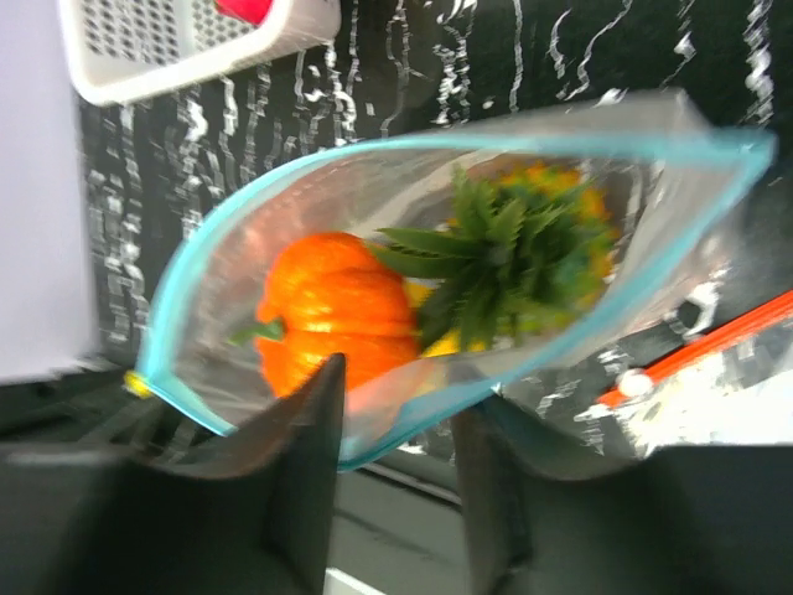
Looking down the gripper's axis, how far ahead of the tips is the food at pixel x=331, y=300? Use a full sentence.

Counting only the direction the gripper points, the food at pixel x=331, y=300 is ahead of the jaw tips by 1.1 cm.

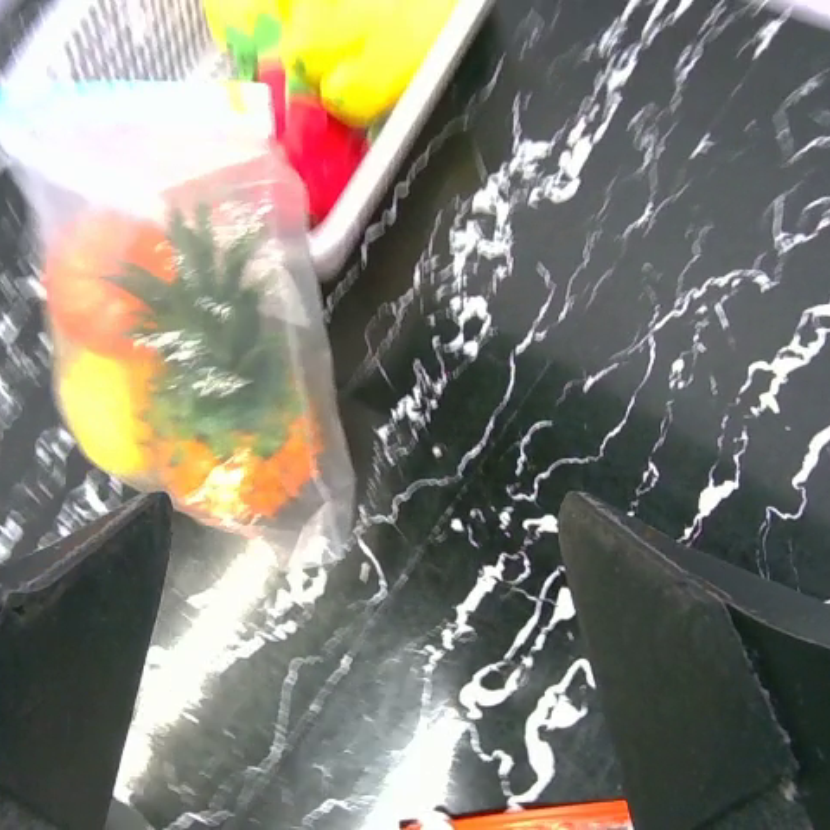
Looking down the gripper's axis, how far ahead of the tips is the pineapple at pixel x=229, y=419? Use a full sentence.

Counting only the direction the gripper points, the pineapple at pixel x=229, y=419 is ahead of the jaw tips by 15.6 cm.

